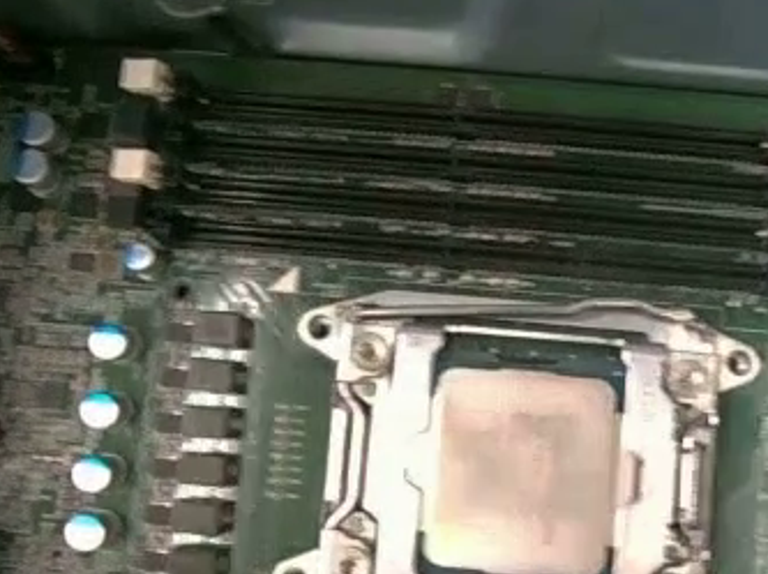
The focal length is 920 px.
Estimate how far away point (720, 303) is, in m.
0.206
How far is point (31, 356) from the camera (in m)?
0.205
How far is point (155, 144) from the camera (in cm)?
19.5
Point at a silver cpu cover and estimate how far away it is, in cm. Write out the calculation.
Location: (543, 478)
Edges: (327, 463), (710, 483)
Apparent span = √((710 - 327)² + (483 - 463)²) = 384 px
True span ≈ 8.3 cm
Distance = focal length × true span / apparent span = 920 × 8.3 / 384 = 19.9 cm
